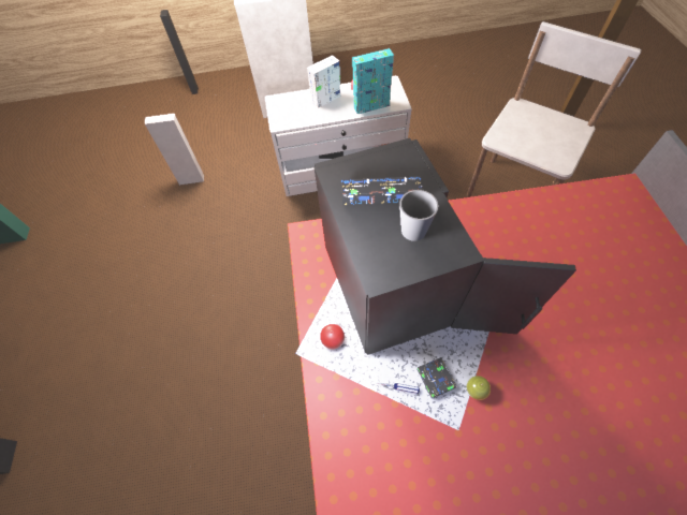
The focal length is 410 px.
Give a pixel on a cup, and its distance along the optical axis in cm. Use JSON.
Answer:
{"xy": [418, 209], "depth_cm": 87.4}

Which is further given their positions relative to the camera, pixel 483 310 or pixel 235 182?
pixel 235 182

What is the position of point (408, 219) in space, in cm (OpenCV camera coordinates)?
(12.9, -7.6, 80.8)

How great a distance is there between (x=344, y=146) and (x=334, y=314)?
1218 mm

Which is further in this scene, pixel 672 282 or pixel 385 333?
pixel 672 282

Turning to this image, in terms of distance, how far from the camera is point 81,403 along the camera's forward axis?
1863 millimetres

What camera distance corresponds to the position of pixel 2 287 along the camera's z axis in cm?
219.9

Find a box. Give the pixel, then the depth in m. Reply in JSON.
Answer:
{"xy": [436, 378], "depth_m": 1.069}

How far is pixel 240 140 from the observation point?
8.922 ft

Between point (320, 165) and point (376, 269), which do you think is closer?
point (376, 269)

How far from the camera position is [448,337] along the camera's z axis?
3.776 ft

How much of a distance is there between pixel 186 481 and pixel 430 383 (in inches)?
48.60

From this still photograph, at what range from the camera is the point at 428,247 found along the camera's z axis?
0.871 meters

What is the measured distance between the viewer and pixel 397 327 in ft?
3.354

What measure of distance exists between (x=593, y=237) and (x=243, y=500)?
1.634 m

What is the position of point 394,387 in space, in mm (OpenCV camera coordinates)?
(134, 344, 1070)

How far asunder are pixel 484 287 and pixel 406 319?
0.652ft

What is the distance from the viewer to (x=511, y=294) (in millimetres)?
949

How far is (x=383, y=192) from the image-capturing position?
0.904 meters
